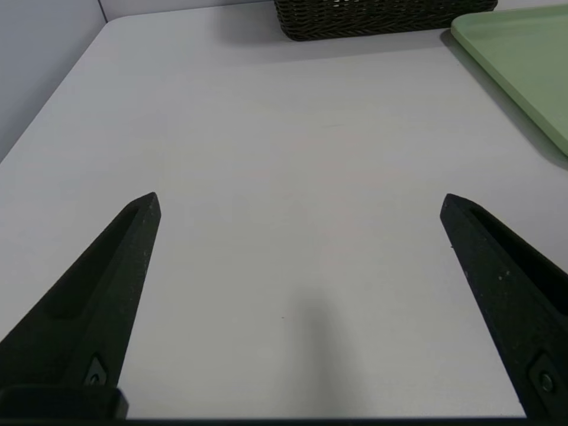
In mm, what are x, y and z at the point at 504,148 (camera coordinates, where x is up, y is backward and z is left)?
(46, -278, -158)

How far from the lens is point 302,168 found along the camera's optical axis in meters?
0.276

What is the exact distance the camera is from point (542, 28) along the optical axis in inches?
16.27

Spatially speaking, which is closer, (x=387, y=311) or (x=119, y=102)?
(x=387, y=311)

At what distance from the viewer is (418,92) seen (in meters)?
0.341

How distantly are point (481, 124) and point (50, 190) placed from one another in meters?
0.333

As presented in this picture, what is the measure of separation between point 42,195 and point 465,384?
0.291 m

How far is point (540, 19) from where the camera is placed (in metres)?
0.426

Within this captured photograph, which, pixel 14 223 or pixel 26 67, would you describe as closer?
pixel 14 223

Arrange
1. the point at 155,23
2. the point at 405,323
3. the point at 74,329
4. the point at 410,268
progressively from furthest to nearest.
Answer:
the point at 155,23 > the point at 410,268 > the point at 405,323 > the point at 74,329

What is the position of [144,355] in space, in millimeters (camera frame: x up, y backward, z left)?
(-70, -183, 68)

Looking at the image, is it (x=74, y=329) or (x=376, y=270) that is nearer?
(x=74, y=329)

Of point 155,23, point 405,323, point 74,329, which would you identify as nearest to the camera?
point 74,329

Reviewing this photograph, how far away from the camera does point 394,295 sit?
0.199 metres

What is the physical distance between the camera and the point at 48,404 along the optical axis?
0.055 meters

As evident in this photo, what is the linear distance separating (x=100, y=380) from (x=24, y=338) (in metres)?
0.017

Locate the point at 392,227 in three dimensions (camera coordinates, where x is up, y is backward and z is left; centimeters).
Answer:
(-0.9, -23.2, -6.5)

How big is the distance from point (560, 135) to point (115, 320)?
30.3cm

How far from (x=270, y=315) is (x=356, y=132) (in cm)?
17.1

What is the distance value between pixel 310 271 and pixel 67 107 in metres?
0.307

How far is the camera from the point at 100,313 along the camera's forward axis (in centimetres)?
7.4

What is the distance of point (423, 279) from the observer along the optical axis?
204mm

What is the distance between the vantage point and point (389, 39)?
0.425 meters
